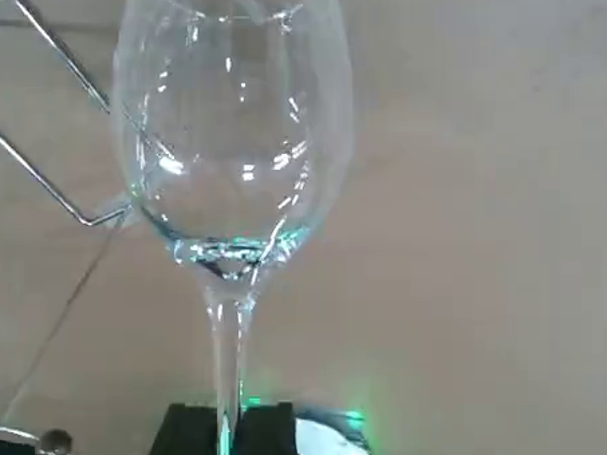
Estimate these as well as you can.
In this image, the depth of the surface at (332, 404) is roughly 0.653 meters.
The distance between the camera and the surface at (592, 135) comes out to 0.388 meters.
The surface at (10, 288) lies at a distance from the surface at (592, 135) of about 0.606 meters.
